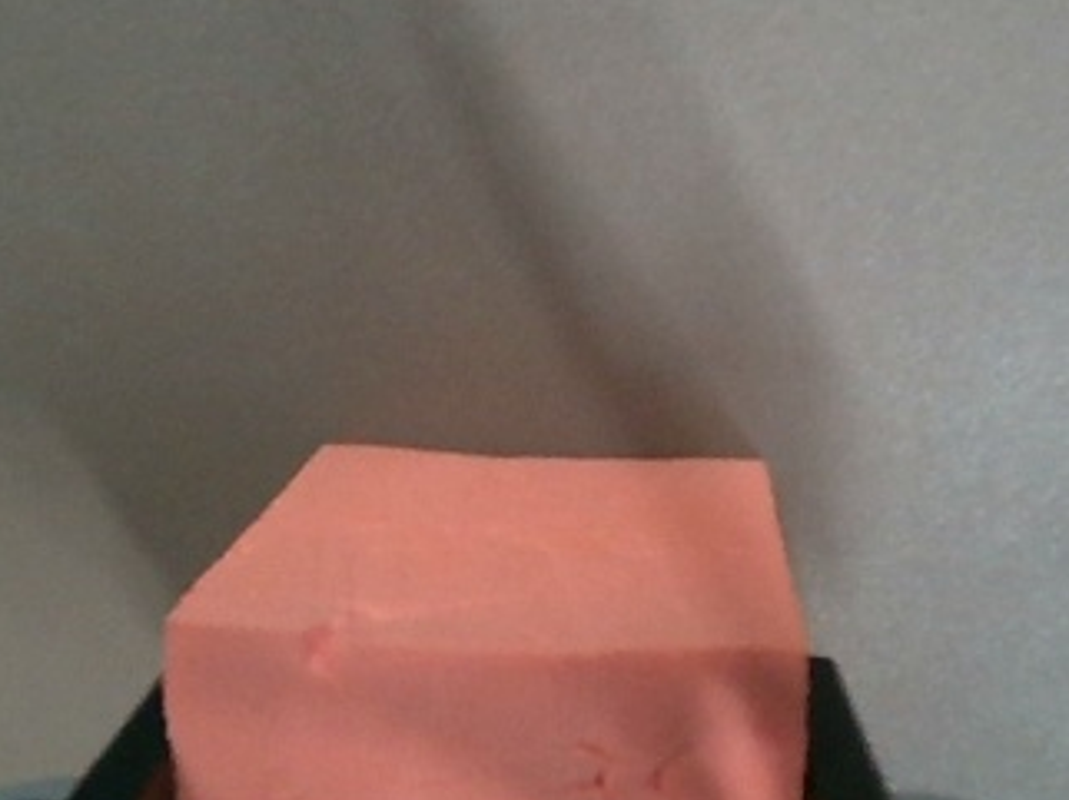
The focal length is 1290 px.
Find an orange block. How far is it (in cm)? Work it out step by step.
Location: (486, 698)
Edges: (174, 751), (801, 751)
Size in the image = 801 − 174 = 627 px
Physical size ≈ 6.1 cm
Distance from the camera = focal length × physical size ÷ size in the image = 1290 × 6.1 ÷ 627 = 12.6 cm
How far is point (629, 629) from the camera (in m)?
0.126
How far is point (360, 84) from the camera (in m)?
0.167
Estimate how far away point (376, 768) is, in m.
0.124
